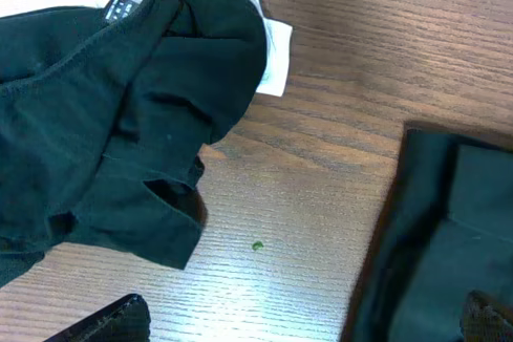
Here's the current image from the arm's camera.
wrist-cam gripper alignment to the dark garment at pixel (99, 99):
Left 12 cm, up 3 cm
forward distance from the jaw tips along the gripper's axis to the dark garment at pixel (99, 99):
13 cm
